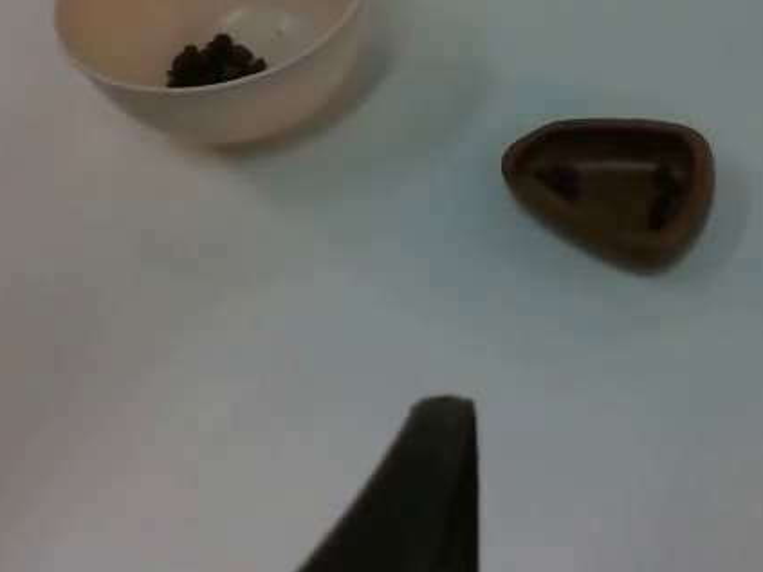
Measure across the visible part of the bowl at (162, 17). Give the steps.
Actual size ≈ 14.1 cm
Edges: (56, 17), (361, 17)
Apparent size = 361 - 56 = 305 px
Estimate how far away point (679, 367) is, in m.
0.443
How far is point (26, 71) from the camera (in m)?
0.587
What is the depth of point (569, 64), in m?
0.562
